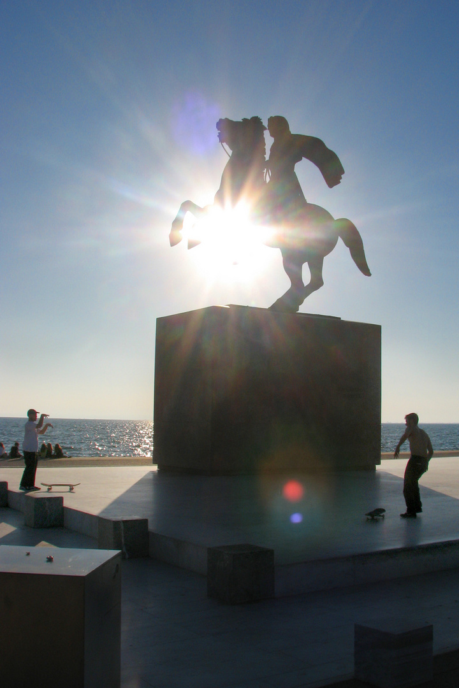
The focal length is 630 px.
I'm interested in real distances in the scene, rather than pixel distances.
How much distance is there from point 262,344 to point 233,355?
0.72m

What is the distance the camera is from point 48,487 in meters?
9.84

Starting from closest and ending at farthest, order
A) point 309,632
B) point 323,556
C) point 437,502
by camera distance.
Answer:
point 309,632 → point 323,556 → point 437,502

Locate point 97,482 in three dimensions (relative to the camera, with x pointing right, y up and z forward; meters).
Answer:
(-2.34, -2.46, 11.19)

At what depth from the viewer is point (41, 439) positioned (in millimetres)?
79625

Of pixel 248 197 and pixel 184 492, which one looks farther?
pixel 248 197

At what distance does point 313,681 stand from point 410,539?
3091 mm

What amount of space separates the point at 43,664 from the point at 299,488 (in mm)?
8372

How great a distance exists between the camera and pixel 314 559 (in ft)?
17.5

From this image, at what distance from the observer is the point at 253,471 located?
12781 mm

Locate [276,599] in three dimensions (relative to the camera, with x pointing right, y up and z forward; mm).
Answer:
(383, -2066, 5086)

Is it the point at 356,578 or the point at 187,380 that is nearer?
the point at 356,578

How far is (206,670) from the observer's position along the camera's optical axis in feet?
12.0

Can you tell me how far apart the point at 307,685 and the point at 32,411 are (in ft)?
26.0

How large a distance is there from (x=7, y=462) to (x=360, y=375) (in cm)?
986

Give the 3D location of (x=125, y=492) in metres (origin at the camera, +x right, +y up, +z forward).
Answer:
(-1.63, -2.32, 9.85)

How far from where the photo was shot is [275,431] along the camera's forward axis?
42.9ft

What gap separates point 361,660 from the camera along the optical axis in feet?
11.5

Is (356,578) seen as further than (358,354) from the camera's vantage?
No

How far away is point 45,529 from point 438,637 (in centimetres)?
523

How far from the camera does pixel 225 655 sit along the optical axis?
153 inches

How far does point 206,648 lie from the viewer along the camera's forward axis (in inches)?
157

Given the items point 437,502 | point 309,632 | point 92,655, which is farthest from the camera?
point 437,502
